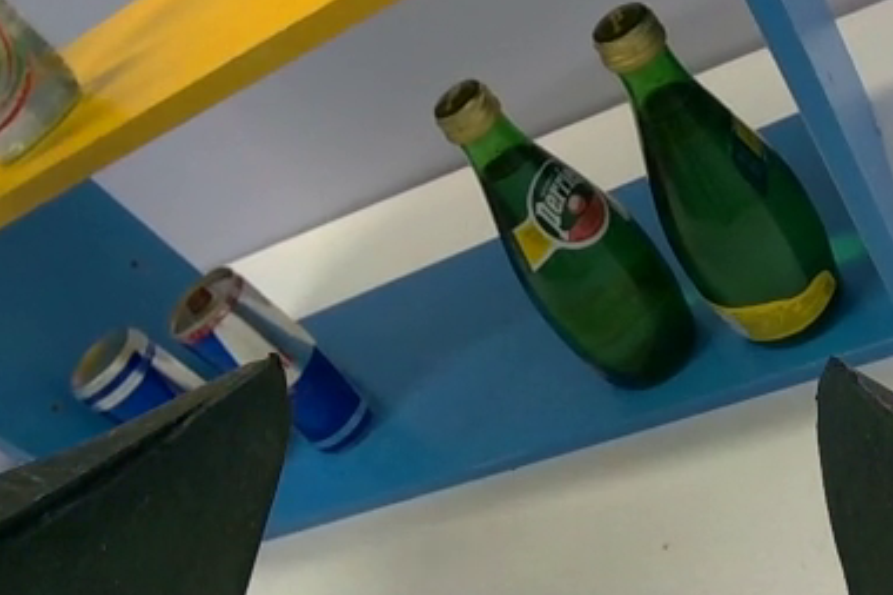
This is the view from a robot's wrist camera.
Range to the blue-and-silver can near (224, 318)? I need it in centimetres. The camera sees the blue-and-silver can near (224, 318) at a depth of 52.7 centimetres.
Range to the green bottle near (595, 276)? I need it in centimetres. The camera sees the green bottle near (595, 276) at a depth of 44.8 centimetres.
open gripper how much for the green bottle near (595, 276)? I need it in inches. The real width of the green bottle near (595, 276) is roughly 2.2 inches.
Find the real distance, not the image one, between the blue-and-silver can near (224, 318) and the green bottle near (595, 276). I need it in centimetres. The segment joining the blue-and-silver can near (224, 318) and the green bottle near (595, 276) has a length of 22.7 centimetres.
